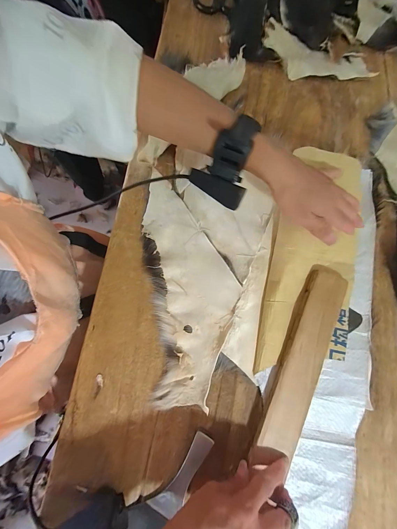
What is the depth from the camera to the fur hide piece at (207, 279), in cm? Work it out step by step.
Edge pixels: (206, 194), (206, 414)
True size across the line of sight ≈ 30.7 cm
Size in pixels = 414 - 194 = 220 px
Focal length ≈ 240 px
Distance = focal length × true size / size in pixels = 240 × 30.7 / 220 = 33.5 cm
